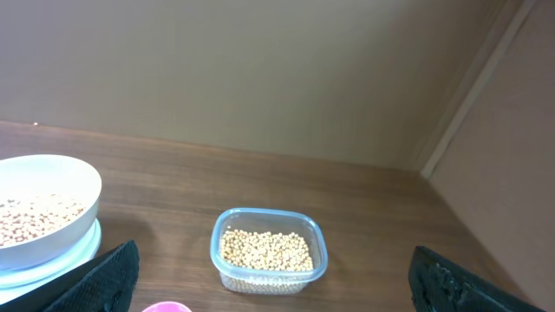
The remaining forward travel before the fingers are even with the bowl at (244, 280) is 0.182 m.
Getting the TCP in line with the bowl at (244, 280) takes 0.039 m left and 0.216 m down.
